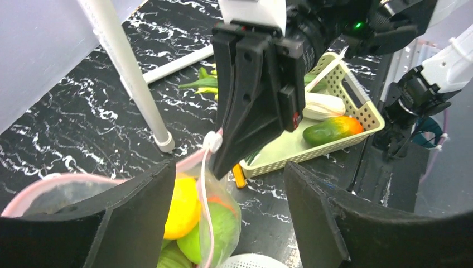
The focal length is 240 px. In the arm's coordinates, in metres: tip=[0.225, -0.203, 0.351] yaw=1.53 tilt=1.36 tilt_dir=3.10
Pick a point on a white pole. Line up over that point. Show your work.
White pole: at (131, 73)
Going straight down, the gripper lands at: (225, 230)
Gap right in the image ≈ -0.121 m
Gap up in the image ≈ 0.154 m
Image right, in the arm's axes = (cos(yaw), sin(yaw)) = (cos(1.53), sin(1.53)) = (0.041, 0.999)
Image up, in the arm's axes = (-sin(yaw), cos(yaw)) = (-0.999, 0.041)
Move = gap right * image right + gap up * image up = -0.121 * (0.041, 0.999) + 0.154 * (-0.999, 0.041) = (-0.159, -0.115) m
Target = tip + move = (0.225, -0.203) + (-0.159, -0.115) = (0.066, -0.318) m
Distance to move = sqrt((-0.159)^2 + (-0.115)^2) = 0.196 m
Lined up before moving (within 0.02 m)? 0.196 >= 0.02, so no
